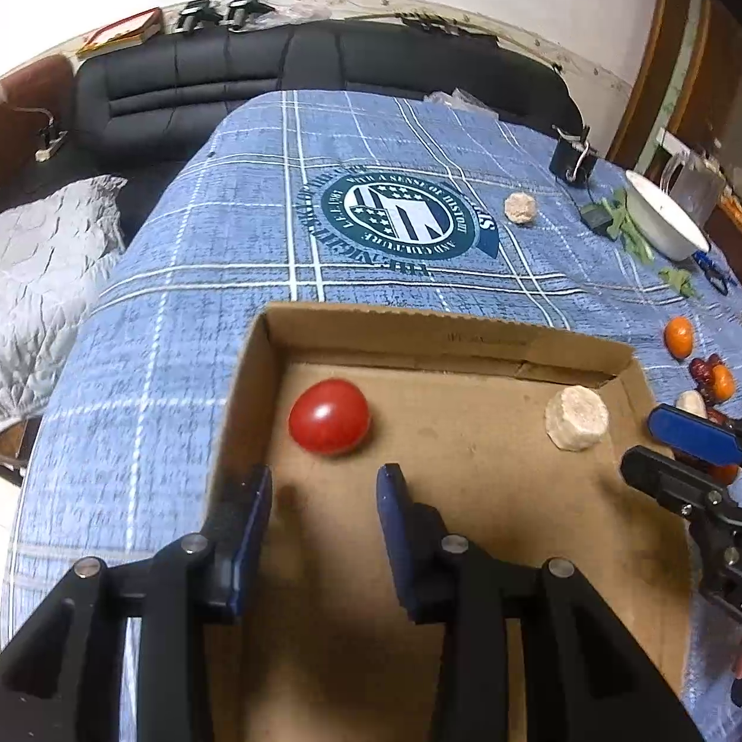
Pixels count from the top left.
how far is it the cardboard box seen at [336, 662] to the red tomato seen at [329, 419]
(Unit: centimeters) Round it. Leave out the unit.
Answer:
9
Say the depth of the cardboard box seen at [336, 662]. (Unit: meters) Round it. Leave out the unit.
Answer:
0.10
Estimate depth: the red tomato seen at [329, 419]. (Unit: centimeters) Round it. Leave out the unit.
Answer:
13
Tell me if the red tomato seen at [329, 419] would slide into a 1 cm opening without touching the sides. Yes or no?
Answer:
No
